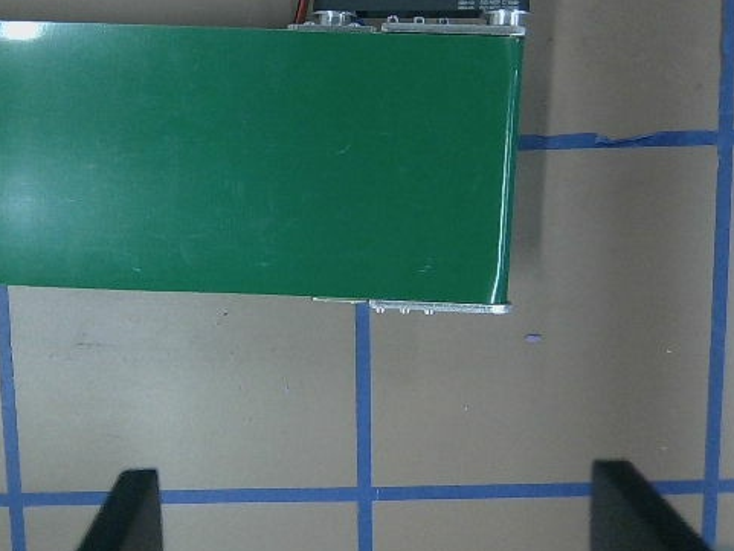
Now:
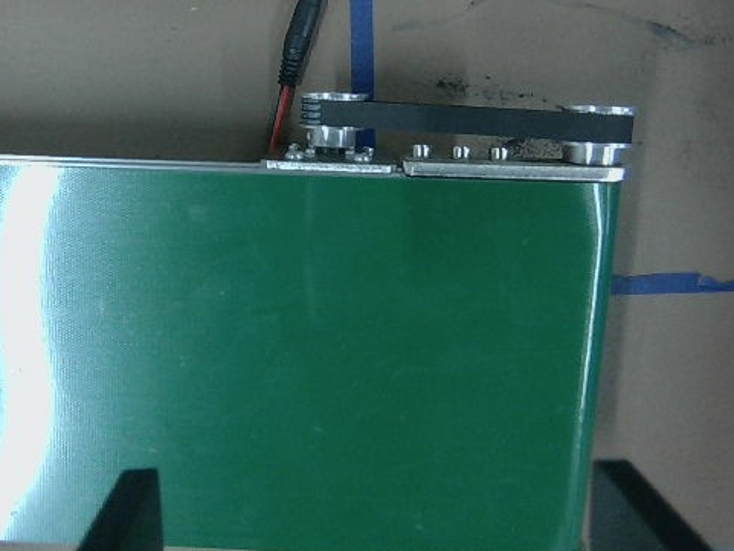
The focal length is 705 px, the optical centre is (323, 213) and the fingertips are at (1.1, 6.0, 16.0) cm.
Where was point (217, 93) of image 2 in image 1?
[255, 0]
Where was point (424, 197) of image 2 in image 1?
[393, 46]
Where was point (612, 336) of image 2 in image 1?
[536, 180]
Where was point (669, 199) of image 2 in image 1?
[573, 80]
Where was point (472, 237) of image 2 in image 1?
[425, 73]
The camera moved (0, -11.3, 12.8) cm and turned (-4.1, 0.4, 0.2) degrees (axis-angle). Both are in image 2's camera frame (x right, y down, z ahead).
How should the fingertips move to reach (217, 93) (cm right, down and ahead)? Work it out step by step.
Match in image 1: (255, 0)
Lens distortion: small
Without the rotation = (255, 0) rotated by (4.1, -0.4, -0.2) degrees = (247, -56)
Parallax in y = -56 − 93 = -149 px
Pixels from centre = -56 − 213 = -269 px
Depth = (focal length × move down − pixels from centre × move ahead) ÷ parallax = (705 × (-11.3) − (-269) × 12.8) ÷ (-149) = (-7966.5 − (-3443.2)) ÷ (-149) = -4523.3 ÷ (-149) = 30.4 cm
Right of the camera = (x − centre x) × depth ÷ focal length = (217 − 323) × 30.4 ÷ 705 = -4.6 cm
Down from the camera = (y − centre y) × depth ÷ focal length = (93 − 213) × 30.4 ÷ 705 = -5.2 cm
Offset = (right, down, depth) − fingertips = (-4.6, -5.2, 30.4) − (1.1, 6.0, 16.0) = (-5.7, -11.2, 14.4) cm
Between the fingers? no
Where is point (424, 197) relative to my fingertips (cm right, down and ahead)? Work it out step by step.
Match in image 1: (393, 46)
Lens distortion: small
Without the rotation = (393, 46) rotated by (4.1, -0.4, -0.2) degrees = (389, -8)
Parallax in y = -8 − 197 = -205 px
Pixels from centre = -8 − 213 = -221 px
Depth = (focal length × move down − pixels from centre × move ahead) ÷ parallax = (705 × (-11.3) − (-221) × 12.8) ÷ (-205) = (-7966.5 − (-2828.8)) ÷ (-205) = -5137.7 ÷ (-205) = 25.1 cm
Right of the camera = (x − centre x) × depth ÷ focal length = (424 − 323) × 25.1 ÷ 705 = 3.6 cm
Down from the camera = (y − centre y) × depth ÷ focal length = (197 − 213) × 25.1 ÷ 705 = -0.6 cm
Offset = (right, down, depth) − fingertips = (3.6, -0.6, 25.1) − (1.1, 6.0, 16.0) = (2.5, -6.6, 9.1) cm
Between the fingers? no
